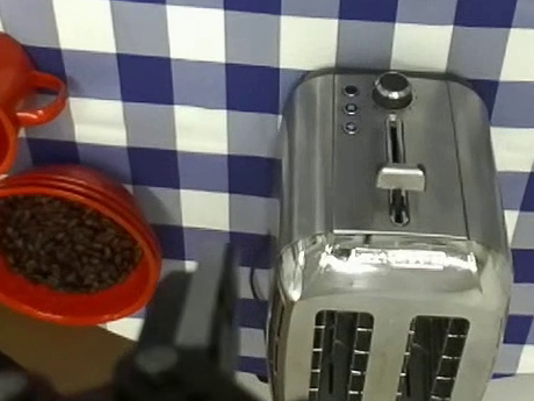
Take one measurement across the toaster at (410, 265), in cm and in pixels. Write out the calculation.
Actual size: about 14.2 cm
Endpoints: (276, 255), (511, 273)
Size in the image = sqrt((511 - 276)^2 + (273 - 255)^2) = 236 px
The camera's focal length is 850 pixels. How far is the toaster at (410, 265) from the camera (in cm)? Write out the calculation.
Depth = focal length * actual size / size in the image = 850 * 14.2 / 236 = 51.1 cm
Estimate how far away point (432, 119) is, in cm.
56.8
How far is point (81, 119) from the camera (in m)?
0.671
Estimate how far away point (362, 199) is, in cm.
52.2
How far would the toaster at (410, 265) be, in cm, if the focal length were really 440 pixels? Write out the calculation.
Depth = focal length * actual size / size in the image = 440 * 14.2 / 236 = 26.5 cm
